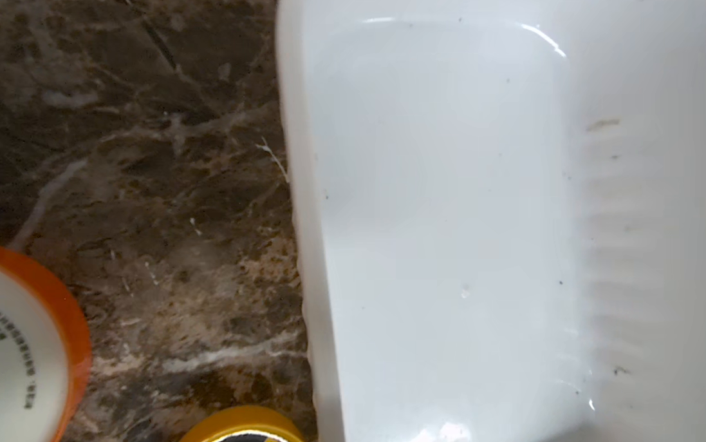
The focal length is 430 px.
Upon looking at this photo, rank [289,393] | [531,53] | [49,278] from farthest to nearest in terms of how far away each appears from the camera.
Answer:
[531,53] → [289,393] → [49,278]

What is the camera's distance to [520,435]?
19.8cm

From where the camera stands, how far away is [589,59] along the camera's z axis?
0.186 m

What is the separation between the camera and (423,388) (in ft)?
0.595

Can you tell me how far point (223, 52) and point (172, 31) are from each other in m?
0.017

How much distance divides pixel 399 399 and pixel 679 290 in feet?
0.407

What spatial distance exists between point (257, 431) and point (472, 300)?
100 millimetres

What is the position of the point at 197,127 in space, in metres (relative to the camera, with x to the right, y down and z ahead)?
(-0.054, -0.030, 0.154)

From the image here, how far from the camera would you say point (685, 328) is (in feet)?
0.566

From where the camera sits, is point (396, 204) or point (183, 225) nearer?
point (183, 225)

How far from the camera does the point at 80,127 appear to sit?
0.143 metres

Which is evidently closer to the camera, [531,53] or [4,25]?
[4,25]

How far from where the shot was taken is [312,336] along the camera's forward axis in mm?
103

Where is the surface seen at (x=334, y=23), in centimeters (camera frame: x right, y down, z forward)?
(-0.6, -6.8, 16.2)

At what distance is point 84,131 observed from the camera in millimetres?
144

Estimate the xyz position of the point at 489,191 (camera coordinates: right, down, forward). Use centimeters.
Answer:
(6.0, -1.2, 18.9)

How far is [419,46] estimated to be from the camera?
6.95 inches

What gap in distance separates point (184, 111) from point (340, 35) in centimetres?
6.3

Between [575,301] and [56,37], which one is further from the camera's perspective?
[575,301]

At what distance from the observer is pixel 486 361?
191 mm

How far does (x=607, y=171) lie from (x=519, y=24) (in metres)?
0.073

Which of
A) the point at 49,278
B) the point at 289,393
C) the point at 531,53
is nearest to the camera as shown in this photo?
the point at 49,278

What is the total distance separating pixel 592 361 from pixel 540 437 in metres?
0.043
